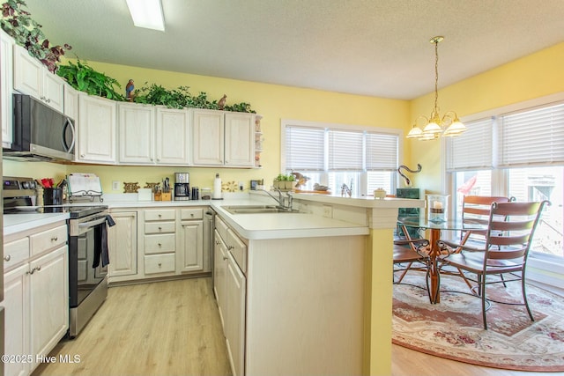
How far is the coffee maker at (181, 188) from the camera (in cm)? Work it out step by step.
Edge pixels: (181, 172), (181, 200)
Actual size ≈ 37.7 cm
Size in pixels = 200 - 172 = 28 px
Focal length ≈ 270 px
Distance from the camera = focal length · actual size / size in pixels = 270 · 37.7 / 28 = 363.5 cm
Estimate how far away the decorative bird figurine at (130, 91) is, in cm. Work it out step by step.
Edge pixels: (130, 79), (130, 101)
Actual size ≈ 27.8 cm
Size in pixels = 101 - 79 = 22 px
Distance from the camera = focal length · actual size / size in pixels = 270 · 27.8 / 22 = 341.2 cm
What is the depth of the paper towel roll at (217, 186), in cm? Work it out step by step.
Edge pixels: (217, 173), (217, 199)
Actual size ≈ 36.9 cm
Size in pixels = 199 - 173 = 26 px
Distance from the camera = focal length · actual size / size in pixels = 270 · 36.9 / 26 = 383.2 cm
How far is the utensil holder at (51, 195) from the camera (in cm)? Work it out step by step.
Edge pixels: (43, 196), (62, 196)
Actual size ≈ 19.7 cm
Size in pixels = 62 - 43 = 19 px
Distance from the camera = focal length · actual size / size in pixels = 270 · 19.7 / 19 = 279.9 cm
